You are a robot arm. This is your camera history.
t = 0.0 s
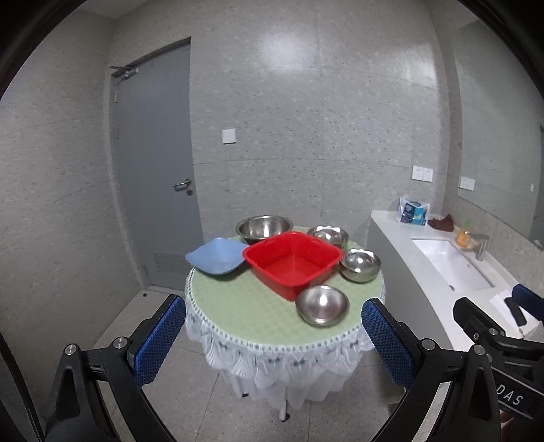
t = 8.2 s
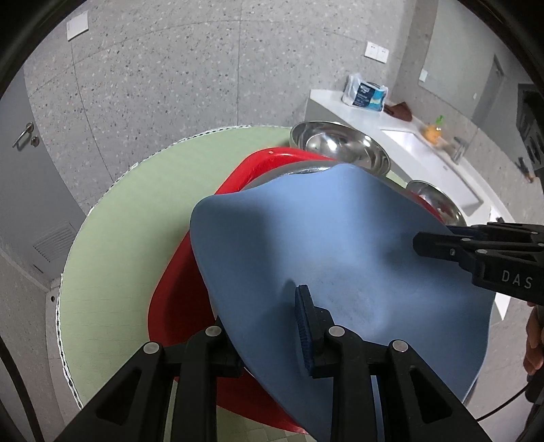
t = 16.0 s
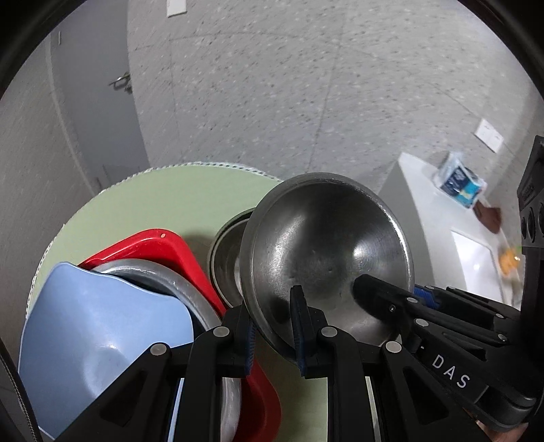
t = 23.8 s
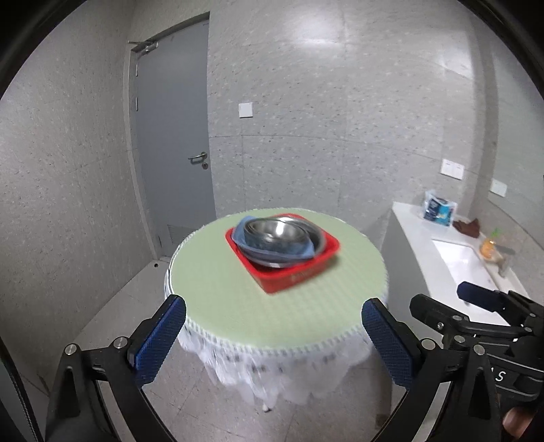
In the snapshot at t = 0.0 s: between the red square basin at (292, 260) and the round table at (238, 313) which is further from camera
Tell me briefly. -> The red square basin.
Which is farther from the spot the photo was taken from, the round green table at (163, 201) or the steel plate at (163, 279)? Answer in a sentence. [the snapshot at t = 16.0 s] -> The round green table is further away.
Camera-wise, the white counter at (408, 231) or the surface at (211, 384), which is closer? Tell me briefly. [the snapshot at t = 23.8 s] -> Going with the white counter at (408, 231).
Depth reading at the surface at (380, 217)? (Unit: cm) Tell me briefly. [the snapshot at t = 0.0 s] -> Depth: 123.6 cm.
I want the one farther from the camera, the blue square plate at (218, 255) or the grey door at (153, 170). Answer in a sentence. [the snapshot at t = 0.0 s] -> My answer is the grey door.
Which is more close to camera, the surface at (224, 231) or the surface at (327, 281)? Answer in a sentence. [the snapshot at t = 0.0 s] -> The surface at (327, 281) is closer to the camera.
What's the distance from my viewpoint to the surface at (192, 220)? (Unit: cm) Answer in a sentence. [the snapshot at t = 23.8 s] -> The camera is 143.8 cm from the surface at (192, 220).
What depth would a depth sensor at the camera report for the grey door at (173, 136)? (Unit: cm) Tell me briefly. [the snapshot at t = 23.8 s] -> Depth: 114.8 cm.
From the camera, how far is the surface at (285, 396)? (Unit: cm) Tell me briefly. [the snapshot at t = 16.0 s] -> Roughly 18.8 cm from the viewpoint.
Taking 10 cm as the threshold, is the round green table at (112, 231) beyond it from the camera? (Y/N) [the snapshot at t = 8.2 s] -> Y
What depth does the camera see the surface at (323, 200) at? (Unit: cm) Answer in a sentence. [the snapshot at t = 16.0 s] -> It's 15.6 cm away.
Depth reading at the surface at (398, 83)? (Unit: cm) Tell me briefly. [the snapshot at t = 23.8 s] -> Somewhere near 72.4 cm.
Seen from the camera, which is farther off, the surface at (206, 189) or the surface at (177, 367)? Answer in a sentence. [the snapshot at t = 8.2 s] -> The surface at (206, 189) is further away.
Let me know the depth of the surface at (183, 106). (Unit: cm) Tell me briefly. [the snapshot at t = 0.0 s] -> Roughly 118.0 cm.
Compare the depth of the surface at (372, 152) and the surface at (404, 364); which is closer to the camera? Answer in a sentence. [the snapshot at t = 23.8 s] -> The surface at (404, 364) is nearer the lens.
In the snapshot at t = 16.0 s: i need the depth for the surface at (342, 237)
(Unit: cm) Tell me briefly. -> 16.5 cm from the camera.
